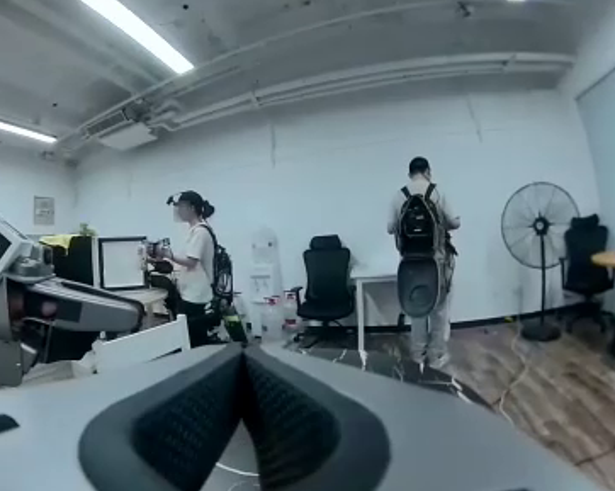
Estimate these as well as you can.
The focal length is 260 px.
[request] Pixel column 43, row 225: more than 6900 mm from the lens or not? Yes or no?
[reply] no
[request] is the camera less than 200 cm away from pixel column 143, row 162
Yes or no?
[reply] no
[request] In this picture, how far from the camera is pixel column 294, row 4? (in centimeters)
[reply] about 222.7 cm
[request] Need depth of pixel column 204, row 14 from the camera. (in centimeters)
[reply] about 203.2 cm
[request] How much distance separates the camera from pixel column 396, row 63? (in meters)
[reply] about 2.225 m
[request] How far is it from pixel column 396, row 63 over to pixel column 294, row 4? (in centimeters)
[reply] about 134.5 cm
